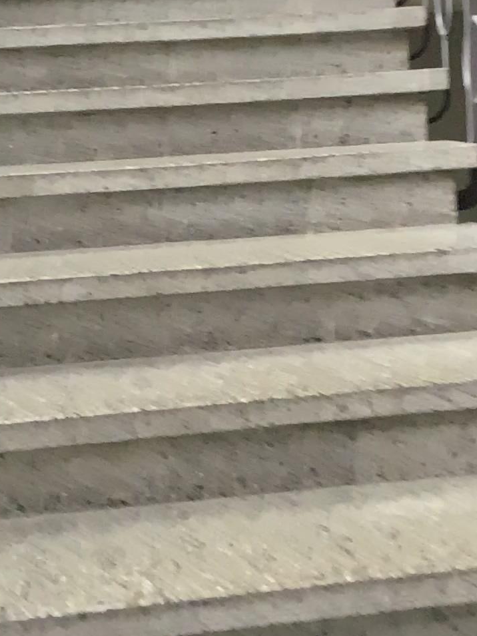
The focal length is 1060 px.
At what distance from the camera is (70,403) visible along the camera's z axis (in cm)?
161

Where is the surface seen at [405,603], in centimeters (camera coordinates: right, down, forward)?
(21, 36, 133)

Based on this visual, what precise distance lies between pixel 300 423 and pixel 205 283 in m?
0.39

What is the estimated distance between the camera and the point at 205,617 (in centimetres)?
132

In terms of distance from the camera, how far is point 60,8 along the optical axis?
289cm

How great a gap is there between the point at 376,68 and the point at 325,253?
713 millimetres

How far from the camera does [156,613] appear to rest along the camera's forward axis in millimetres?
1316

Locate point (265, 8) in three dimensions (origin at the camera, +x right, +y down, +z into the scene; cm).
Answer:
(7, -80, 273)

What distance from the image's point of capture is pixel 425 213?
2122 mm

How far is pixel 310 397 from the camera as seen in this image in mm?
1598

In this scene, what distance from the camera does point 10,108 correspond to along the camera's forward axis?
2.42m

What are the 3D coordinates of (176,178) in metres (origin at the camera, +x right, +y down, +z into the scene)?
(-0.13, -0.29, 2.17)

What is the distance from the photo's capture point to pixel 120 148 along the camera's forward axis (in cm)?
232

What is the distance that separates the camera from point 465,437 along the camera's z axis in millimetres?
1626
